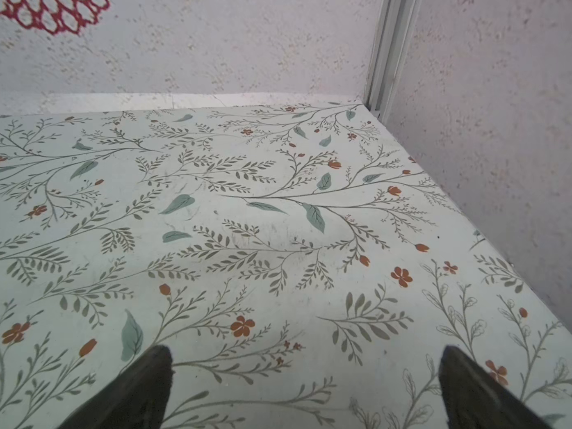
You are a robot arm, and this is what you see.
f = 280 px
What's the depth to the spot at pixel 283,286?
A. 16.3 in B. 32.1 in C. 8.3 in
C
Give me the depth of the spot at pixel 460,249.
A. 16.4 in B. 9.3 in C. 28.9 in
B
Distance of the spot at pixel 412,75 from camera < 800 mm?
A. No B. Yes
B
